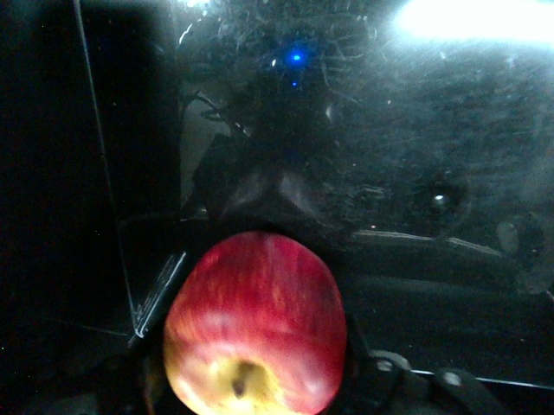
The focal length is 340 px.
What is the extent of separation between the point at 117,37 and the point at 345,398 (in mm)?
142

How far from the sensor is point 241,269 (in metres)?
0.123

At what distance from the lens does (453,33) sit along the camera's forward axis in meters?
0.115

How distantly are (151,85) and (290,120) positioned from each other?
0.056 m

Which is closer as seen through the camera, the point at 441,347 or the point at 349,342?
the point at 349,342

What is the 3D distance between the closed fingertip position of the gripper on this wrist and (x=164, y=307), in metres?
0.060

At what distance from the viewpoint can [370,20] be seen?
0.115 metres

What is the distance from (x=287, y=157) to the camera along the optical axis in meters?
0.141

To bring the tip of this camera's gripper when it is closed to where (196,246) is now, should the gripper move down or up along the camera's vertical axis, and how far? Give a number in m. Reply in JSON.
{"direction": "up", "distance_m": 0.045}

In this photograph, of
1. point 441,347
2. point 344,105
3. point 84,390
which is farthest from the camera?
point 441,347

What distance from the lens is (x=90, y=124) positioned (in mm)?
140

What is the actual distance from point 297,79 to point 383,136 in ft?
0.133

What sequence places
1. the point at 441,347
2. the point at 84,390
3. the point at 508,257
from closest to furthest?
the point at 84,390 → the point at 508,257 → the point at 441,347

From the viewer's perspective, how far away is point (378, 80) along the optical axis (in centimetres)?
12.4

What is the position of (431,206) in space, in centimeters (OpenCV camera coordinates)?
(6.6, -0.2, 14.5)

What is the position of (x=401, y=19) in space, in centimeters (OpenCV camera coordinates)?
(4.2, -6.6, 11.5)

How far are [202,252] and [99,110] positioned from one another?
0.078 metres

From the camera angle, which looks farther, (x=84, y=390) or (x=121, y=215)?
(x=121, y=215)

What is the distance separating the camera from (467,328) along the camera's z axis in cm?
17.6

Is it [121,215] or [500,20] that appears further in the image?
[121,215]

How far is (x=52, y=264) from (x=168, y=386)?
0.283 feet

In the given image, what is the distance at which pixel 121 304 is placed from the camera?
7.43 inches

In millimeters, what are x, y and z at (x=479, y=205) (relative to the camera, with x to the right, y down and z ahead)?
(86, -3, 143)

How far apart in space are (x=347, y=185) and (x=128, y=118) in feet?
0.314

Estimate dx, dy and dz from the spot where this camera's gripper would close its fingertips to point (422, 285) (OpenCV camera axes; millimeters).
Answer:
(81, -25, 1)

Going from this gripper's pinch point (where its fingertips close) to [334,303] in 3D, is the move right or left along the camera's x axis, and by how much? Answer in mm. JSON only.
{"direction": "right", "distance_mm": 31}

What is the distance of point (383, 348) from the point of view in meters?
0.188
